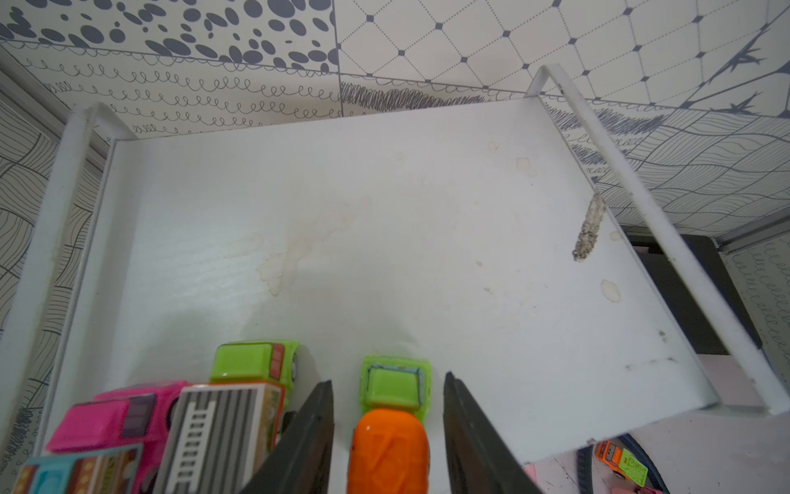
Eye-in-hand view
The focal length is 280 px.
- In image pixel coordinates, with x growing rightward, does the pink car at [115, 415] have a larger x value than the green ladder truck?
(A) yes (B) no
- B
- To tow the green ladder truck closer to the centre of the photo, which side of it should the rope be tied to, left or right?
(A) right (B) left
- A
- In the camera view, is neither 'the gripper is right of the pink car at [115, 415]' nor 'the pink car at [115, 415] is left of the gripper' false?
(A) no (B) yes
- B
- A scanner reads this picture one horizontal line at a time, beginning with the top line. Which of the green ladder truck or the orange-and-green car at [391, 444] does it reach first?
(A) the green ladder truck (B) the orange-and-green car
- A
